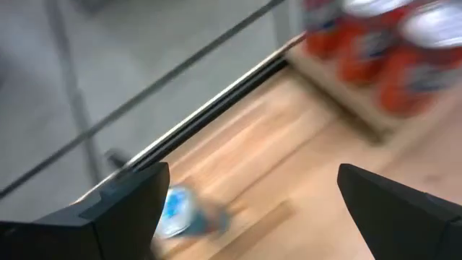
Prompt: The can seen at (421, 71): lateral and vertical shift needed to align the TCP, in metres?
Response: Shift 0.165 m right and 0.035 m up.

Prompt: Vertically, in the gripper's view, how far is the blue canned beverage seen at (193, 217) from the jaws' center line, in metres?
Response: Moving 0.102 m down aligns it.

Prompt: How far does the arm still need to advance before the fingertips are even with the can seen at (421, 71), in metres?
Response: Roughly 0.127 m.

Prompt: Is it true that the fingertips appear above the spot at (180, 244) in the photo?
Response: Yes.

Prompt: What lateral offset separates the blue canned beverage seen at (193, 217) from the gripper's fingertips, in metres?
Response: I'd say 0.050 m left.

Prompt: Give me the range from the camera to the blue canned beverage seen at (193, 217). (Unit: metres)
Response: 0.229 m.

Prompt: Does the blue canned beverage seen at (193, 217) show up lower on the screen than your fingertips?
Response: Yes.

